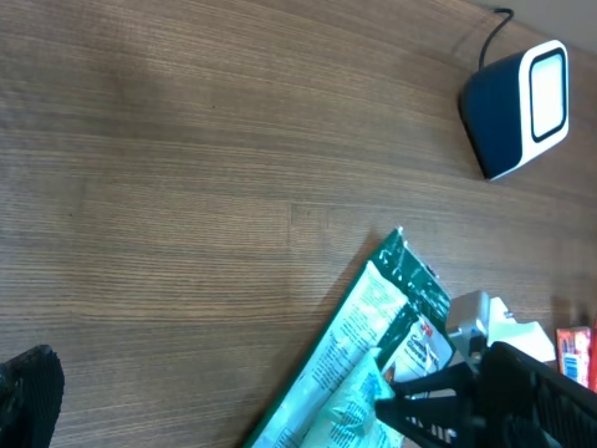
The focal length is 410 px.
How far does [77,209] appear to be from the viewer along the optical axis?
0.273 meters

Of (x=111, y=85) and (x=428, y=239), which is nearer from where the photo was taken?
(x=111, y=85)

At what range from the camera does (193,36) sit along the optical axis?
333 millimetres

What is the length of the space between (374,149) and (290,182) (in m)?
0.104

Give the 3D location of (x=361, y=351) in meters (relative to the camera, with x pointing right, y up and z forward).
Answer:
(0.053, -0.109, 0.349)

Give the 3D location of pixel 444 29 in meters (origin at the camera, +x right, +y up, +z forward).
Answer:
(0.171, 0.229, 0.483)

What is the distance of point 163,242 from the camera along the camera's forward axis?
0.975 feet

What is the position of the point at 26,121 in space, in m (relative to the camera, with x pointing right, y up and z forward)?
(-0.188, 0.071, 0.266)

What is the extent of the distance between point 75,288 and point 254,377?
0.149m

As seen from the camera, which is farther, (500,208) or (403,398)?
(500,208)

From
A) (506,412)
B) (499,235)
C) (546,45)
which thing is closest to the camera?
(506,412)

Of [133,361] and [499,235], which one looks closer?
[133,361]

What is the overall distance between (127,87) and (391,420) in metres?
0.329

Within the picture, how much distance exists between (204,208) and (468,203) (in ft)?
0.973

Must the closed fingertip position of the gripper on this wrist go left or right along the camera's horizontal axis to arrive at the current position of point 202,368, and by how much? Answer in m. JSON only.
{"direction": "left", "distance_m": 0.065}

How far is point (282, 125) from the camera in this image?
14.19 inches

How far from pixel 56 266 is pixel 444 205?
0.367 meters

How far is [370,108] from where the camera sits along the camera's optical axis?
41.1cm

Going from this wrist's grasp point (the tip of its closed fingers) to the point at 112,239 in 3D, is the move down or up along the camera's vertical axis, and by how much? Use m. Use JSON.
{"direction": "up", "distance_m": 0.023}

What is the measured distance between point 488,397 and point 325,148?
0.308 metres

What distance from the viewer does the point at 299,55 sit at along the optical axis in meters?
0.380

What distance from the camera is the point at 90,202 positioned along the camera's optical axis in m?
0.278

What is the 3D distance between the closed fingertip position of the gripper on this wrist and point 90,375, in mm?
224

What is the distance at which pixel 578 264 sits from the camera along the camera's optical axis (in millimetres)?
537

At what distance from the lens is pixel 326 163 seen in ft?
1.233

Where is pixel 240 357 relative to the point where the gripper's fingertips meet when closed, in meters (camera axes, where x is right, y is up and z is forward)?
(-0.038, -0.070, 0.217)

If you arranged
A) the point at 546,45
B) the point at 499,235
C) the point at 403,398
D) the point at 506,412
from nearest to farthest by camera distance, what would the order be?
1. the point at 506,412
2. the point at 403,398
3. the point at 546,45
4. the point at 499,235
